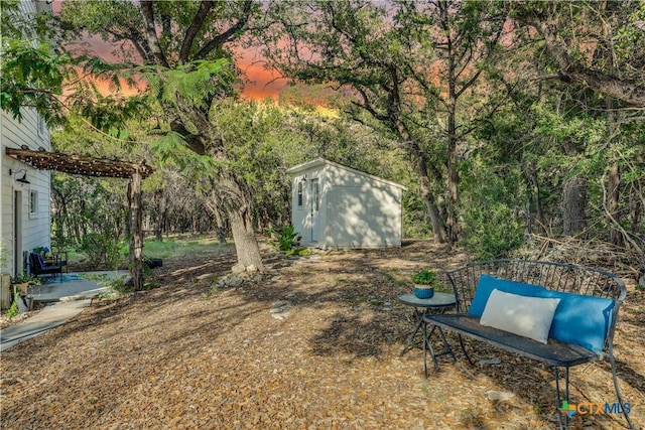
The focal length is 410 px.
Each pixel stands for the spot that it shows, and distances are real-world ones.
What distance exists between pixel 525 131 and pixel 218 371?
9.41 meters

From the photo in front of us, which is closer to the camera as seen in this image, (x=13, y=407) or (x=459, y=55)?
(x=13, y=407)

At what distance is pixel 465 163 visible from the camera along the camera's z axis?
12.6 meters

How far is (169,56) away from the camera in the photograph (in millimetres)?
10422

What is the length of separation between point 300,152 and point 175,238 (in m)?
7.74

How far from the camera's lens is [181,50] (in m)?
8.24

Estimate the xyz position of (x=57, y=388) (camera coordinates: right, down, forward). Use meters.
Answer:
(-2.46, 1.61, 3.78)

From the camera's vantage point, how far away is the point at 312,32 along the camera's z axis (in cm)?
1195

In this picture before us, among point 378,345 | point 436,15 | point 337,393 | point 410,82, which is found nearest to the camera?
point 337,393

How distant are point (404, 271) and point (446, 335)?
4455 millimetres

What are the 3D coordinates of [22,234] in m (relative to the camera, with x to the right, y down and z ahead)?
(-6.29, 0.40, 8.52)

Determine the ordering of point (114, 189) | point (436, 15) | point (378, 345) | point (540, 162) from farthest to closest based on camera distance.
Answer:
point (114, 189) > point (436, 15) > point (540, 162) > point (378, 345)

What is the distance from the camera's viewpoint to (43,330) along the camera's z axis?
5.62 meters

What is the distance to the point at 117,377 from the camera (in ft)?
12.8

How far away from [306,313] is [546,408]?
3.24m

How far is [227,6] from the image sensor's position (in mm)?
9664

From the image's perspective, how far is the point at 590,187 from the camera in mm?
7906

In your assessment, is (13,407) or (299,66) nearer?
(13,407)

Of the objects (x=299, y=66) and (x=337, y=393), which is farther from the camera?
(x=299, y=66)

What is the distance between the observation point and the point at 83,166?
8414 millimetres

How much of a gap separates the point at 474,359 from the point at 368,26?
10106mm

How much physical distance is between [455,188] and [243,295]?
828cm

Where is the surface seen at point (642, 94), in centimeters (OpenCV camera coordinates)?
(423, -160, 538)
